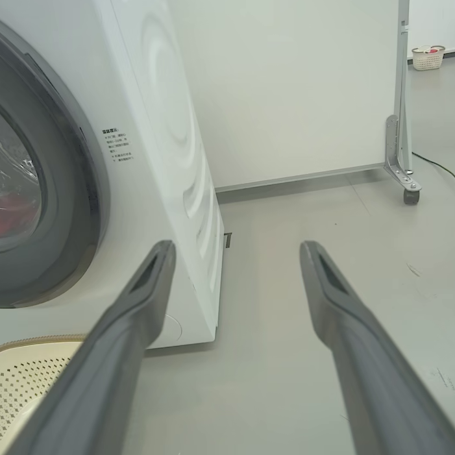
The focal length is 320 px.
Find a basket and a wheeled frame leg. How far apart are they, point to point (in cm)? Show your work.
Basket: pixel (425, 60), depth ≈ 233.3 cm
Wheeled frame leg: pixel (394, 168), depth ≈ 106.0 cm
Gap across the image ≈ 145.3 cm
Depth gap = 233.3 - 106.0 = 127.3 cm
Total distance = sqrt(gap across the image^2 + depth gap^2) = sqrt(145.3^2 + 127.3^2) = 193.2 cm
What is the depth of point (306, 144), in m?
1.033
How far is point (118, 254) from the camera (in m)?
0.530
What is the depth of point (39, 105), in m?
0.370
